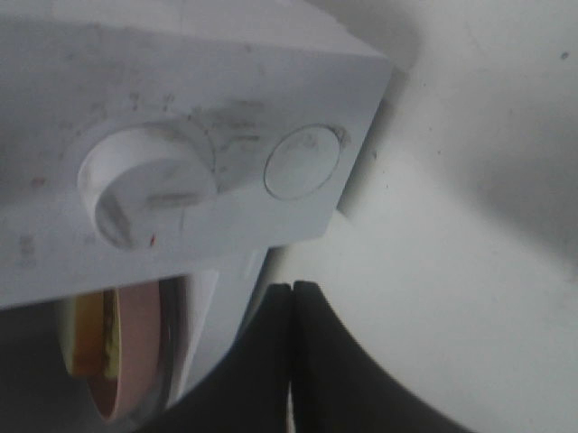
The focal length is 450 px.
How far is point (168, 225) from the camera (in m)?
0.137
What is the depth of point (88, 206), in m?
0.127
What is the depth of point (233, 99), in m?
0.142
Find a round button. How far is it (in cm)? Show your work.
Position in the image: (302, 162)
Endpoints: (271, 194), (333, 132)
Apparent size = √((333 - 271)² + (194 - 132)²) = 88 px
Actual size ≈ 3.4 cm
Distance from the camera = focal length · actual size / apparent size = 450 · 3.4 / 88 = 17.4 cm
